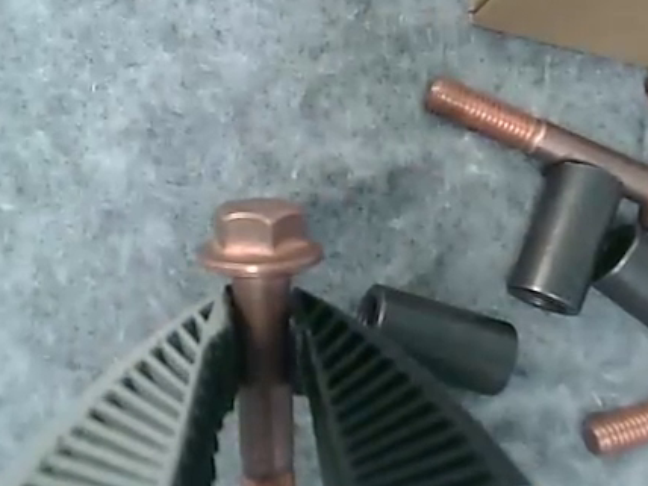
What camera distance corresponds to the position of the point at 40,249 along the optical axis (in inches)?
5.60

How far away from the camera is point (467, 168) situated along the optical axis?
0.17m

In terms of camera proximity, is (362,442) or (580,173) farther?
(580,173)

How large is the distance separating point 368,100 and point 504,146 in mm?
35

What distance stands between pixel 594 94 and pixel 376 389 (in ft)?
0.36

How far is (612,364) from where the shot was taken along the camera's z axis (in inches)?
6.71

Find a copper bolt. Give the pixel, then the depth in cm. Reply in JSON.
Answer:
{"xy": [259, 244], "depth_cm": 12.3}

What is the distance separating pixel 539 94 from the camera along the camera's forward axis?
171mm

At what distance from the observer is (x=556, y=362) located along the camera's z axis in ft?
0.55

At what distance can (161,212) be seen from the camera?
0.15 m

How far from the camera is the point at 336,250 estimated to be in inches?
6.31

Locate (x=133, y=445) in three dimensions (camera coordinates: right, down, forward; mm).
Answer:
(-26, 27, 93)

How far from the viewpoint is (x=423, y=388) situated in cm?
10.2

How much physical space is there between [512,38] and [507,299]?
0.07m

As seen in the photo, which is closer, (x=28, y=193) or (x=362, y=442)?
(x=362, y=442)

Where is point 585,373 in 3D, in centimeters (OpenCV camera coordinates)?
(6.3, 3.2, 16.9)

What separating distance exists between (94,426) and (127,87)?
0.08 meters

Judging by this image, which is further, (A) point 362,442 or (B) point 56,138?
(B) point 56,138
